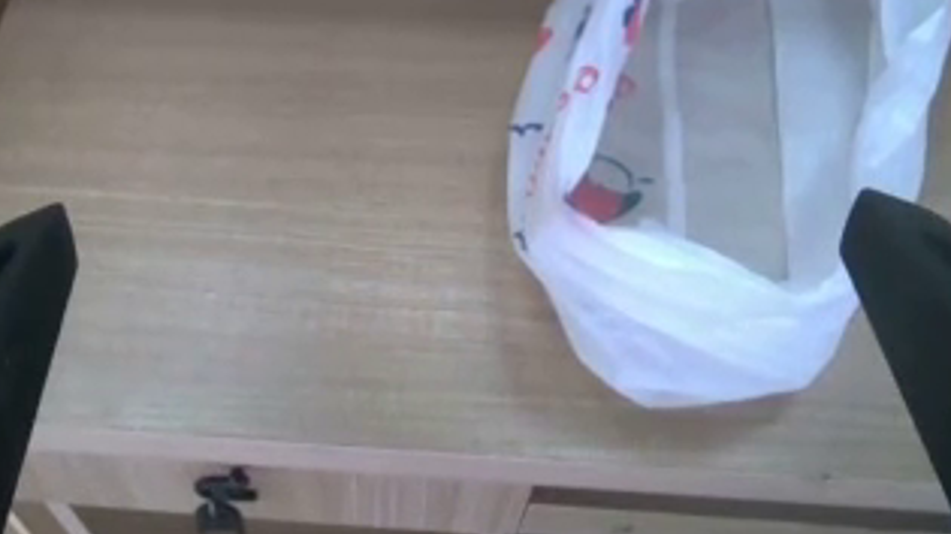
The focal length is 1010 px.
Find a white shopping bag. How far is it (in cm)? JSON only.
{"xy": [723, 107], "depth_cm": 53.2}
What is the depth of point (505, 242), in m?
0.488
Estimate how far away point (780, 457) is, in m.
0.426
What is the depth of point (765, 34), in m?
0.558
